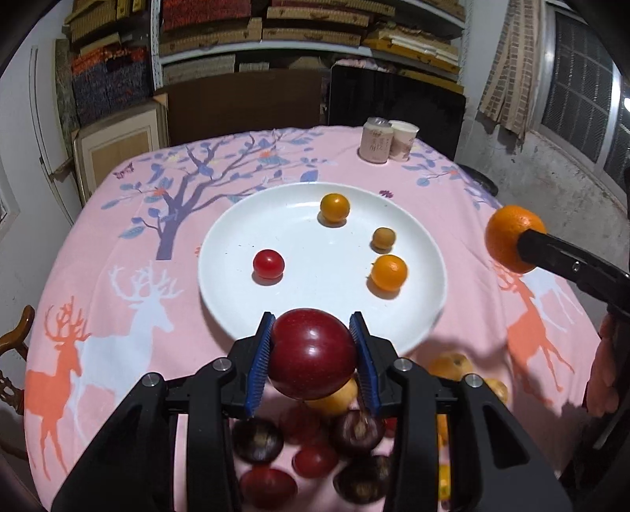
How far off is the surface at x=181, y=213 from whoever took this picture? In this image, the depth of the surface at x=181, y=213 is roughly 12.6 inches.
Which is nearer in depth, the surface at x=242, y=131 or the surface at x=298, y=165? Between the surface at x=298, y=165 and the surface at x=242, y=131, the nearer to the camera turns out to be the surface at x=298, y=165.
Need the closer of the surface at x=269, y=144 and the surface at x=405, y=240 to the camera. Of the two, the surface at x=269, y=144 and the surface at x=405, y=240, the one nearest the camera is the surface at x=405, y=240.
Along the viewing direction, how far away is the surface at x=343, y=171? The range from the camera to the surface at x=343, y=171 is 17.1 inches.
